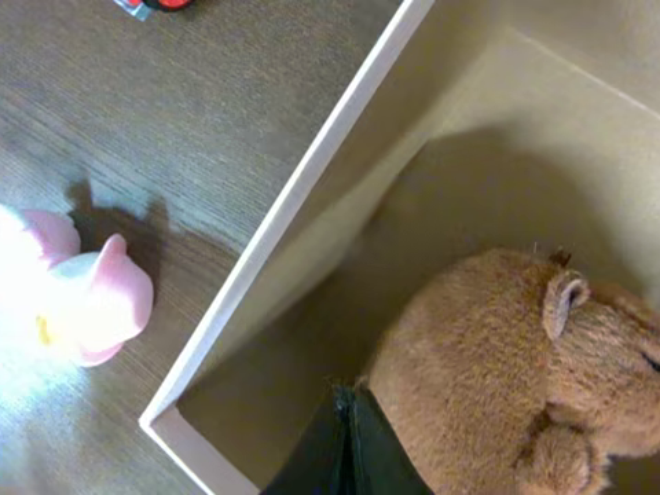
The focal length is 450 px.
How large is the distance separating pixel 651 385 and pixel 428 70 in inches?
4.74

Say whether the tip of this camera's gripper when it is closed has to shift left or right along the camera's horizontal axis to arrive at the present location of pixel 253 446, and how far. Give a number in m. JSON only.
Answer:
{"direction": "left", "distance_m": 0.031}

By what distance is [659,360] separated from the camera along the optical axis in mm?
126

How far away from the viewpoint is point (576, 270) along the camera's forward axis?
188 mm

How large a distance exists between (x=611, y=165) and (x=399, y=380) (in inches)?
5.08

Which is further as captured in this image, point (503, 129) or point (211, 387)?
point (503, 129)

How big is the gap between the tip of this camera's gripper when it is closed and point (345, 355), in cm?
13.1

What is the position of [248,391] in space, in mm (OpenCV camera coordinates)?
(-33, 58, 181)

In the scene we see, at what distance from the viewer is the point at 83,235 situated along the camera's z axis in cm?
27.9

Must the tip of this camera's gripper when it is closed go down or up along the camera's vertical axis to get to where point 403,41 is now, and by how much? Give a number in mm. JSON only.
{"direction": "up", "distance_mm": 91}

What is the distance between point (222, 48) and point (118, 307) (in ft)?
0.481

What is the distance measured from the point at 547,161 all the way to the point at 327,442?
0.169 m

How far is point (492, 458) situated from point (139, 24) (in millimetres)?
280

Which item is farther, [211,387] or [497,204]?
[497,204]

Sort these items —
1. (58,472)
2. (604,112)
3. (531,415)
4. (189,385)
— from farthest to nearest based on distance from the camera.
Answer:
(58,472) → (604,112) → (189,385) → (531,415)

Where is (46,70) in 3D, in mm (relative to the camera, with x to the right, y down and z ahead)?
(-176, -110, 284)

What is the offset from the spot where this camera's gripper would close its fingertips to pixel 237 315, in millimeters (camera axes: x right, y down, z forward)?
(-34, -12, 53)

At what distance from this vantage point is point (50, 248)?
0.245 m

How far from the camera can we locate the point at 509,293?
5.52 inches

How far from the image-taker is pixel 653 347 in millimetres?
126

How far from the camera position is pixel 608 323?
130 mm

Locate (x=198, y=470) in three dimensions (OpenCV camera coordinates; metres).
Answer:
(-0.041, 0.070, 0.141)

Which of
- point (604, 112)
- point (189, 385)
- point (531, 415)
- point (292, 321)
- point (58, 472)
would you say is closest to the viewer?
point (531, 415)

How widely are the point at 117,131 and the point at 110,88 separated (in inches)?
1.02

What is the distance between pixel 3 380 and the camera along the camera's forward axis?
308 millimetres

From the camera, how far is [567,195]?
0.188 m
